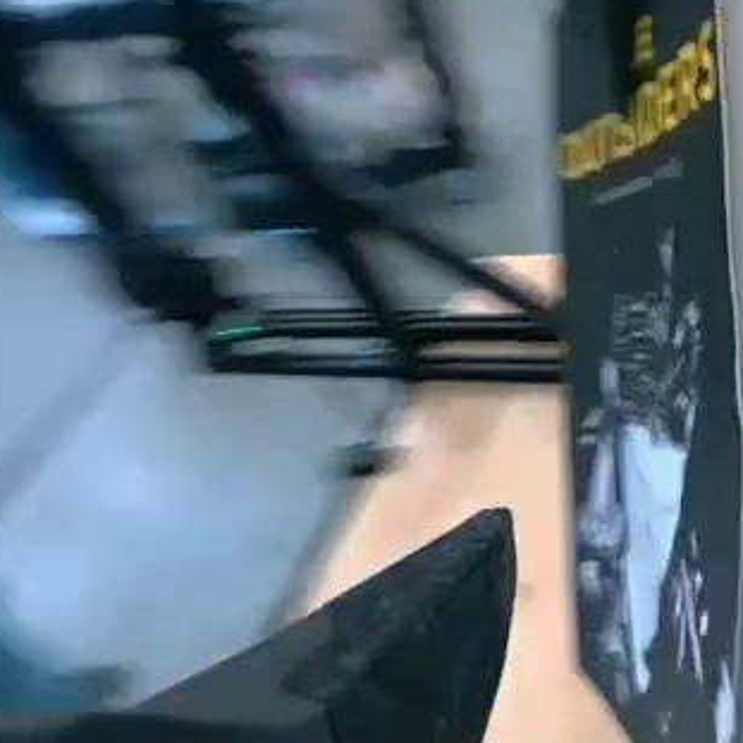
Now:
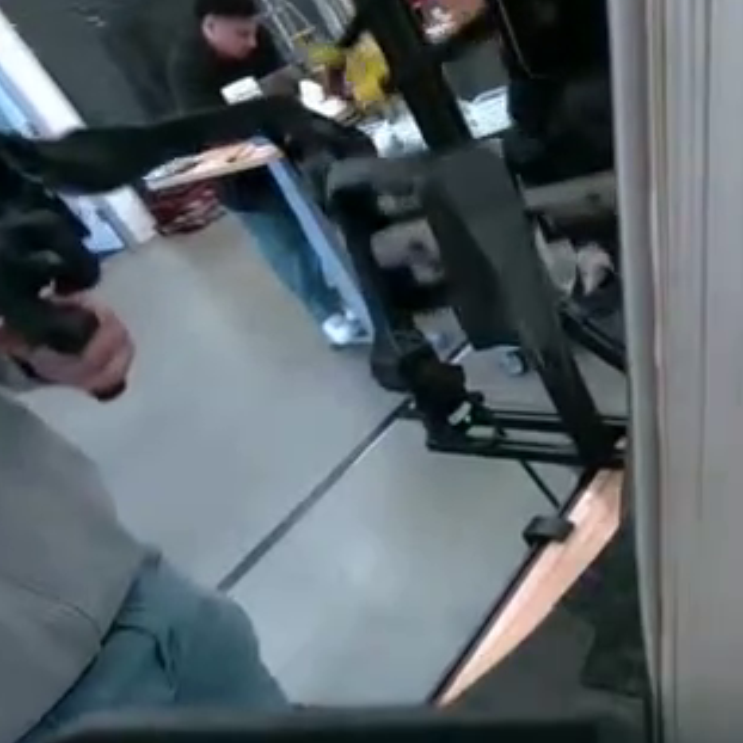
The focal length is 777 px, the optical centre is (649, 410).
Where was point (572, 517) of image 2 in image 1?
[404, 441]
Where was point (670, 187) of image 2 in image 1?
moved
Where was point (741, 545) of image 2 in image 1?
moved
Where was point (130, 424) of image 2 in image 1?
out of view
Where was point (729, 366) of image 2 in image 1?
moved
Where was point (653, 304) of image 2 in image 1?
moved
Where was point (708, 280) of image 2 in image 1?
moved
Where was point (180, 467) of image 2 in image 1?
out of view
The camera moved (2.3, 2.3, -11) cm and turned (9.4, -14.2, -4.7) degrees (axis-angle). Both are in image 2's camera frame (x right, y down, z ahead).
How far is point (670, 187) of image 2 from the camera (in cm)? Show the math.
Match in image 1: it moved, so can't triangulate
Depth by eye: about 5.3 cm
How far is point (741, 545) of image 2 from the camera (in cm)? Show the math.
Match in image 1: it moved, so can't triangulate
Depth by eye: about 6.1 cm
